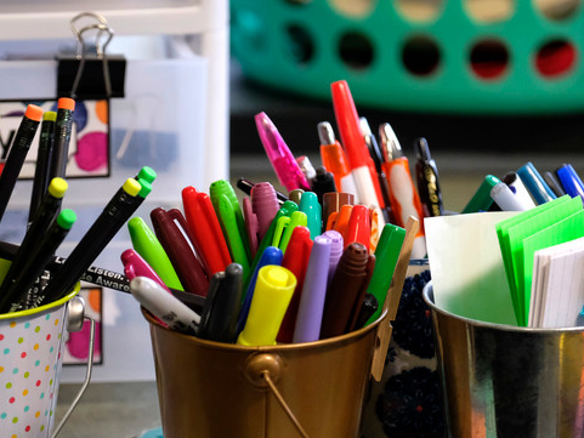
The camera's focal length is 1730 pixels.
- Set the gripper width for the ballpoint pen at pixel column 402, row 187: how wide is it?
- 0.5 inches
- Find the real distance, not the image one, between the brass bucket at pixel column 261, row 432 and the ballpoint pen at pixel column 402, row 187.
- 6.7 inches
